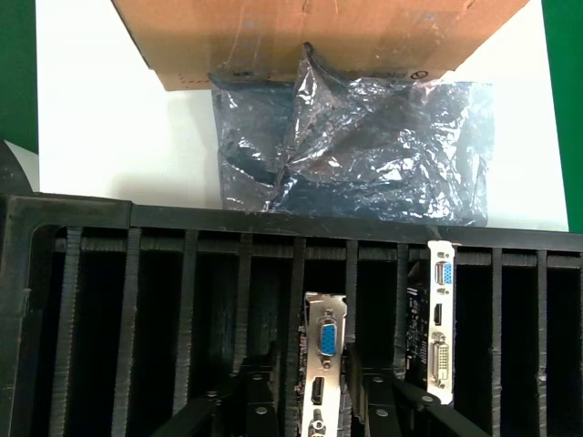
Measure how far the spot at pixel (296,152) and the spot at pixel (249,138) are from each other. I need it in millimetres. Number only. 64
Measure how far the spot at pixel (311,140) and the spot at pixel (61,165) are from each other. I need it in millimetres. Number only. 260
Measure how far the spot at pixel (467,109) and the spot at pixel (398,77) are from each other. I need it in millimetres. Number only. 104
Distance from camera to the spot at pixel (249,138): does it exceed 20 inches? no
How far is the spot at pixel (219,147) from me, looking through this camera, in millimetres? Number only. 374
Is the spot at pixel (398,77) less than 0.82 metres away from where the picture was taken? yes
